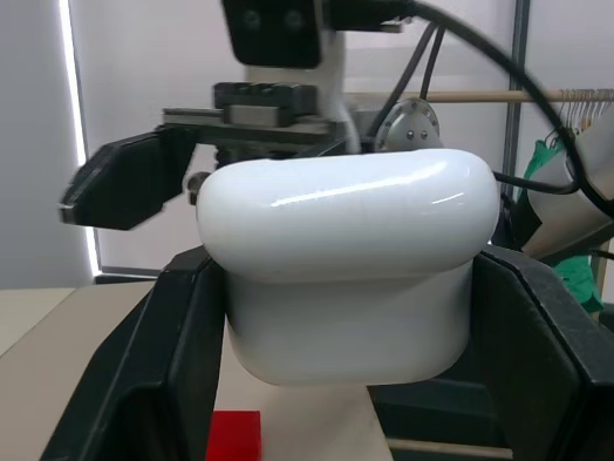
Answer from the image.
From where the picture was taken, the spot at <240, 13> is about 178 millimeters away.
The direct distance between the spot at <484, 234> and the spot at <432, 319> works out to 22 millimeters.
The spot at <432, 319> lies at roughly 91 millimeters from the camera.
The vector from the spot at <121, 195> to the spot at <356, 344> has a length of 98 millimeters.
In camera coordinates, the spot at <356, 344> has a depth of 93 millimeters.
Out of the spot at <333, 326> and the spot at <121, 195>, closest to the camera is the spot at <333, 326>.
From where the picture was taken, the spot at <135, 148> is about 157 millimeters away.
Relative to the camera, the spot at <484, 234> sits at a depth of 78 millimeters.
